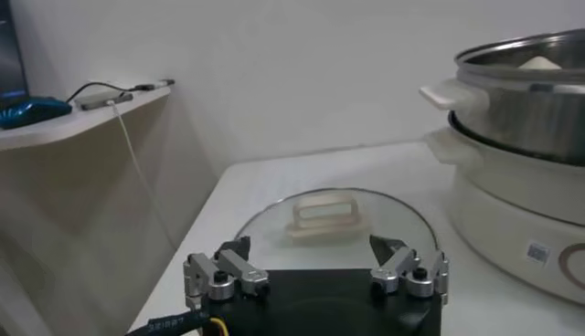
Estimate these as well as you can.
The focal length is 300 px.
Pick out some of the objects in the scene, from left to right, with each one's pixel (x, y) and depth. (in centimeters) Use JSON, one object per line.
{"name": "blue computer mouse", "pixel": [30, 110], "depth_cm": 44.8}
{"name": "white wall shelf", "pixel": [79, 121], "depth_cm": 42.8}
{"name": "white cable", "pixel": [164, 225], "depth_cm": 85.9}
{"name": "glass pot lid", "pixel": [319, 228], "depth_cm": 41.3}
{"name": "white electric cooker", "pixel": [525, 215], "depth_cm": 28.2}
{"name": "stainless steel steamer pot", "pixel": [540, 114], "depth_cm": 23.8}

